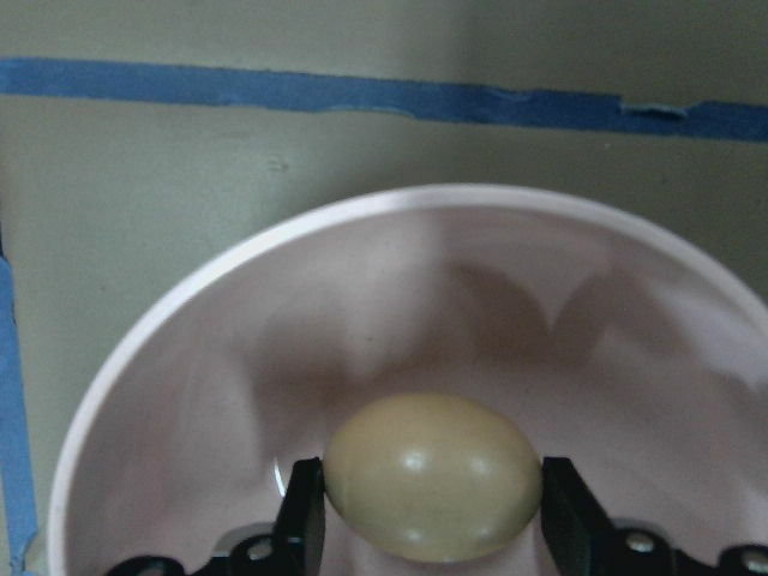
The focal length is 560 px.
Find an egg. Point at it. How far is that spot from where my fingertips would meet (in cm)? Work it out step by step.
Where the fingertips would meet: at (430, 489), depth: about 16.0 cm
Egg: at (433, 477), depth: about 13.5 cm
Ahead = object depth - fingertip depth = 13.5 - 16.0 = -2.5 cm
Right of the fingertips: about -0.1 cm
Down from the fingertips: about -1.2 cm
Total distance = sqrt(ahead^2 + right^2 + down^2) = sqrt((-2.5)^2 + (-0.1)^2 + (-1.2)^2) = 2.8 cm
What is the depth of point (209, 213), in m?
0.16
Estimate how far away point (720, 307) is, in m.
0.10
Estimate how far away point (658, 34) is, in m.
0.15
